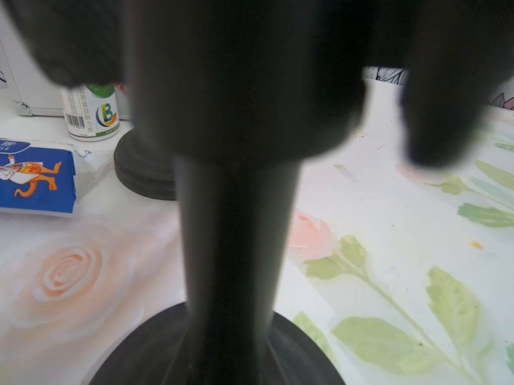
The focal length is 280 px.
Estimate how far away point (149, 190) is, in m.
0.221
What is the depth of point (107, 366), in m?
0.127
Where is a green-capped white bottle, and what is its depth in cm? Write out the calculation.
Position in the image: (91, 114)
Edge pixels: (64, 117), (117, 109)
Size in the image = sqrt((117 - 64)^2 + (117 - 109)^2) = 54 px
True size: about 5.0 cm
Depth = focal length * true size / size in the image = 280 * 5.0 / 54 = 25.9 cm
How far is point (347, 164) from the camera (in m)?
0.284
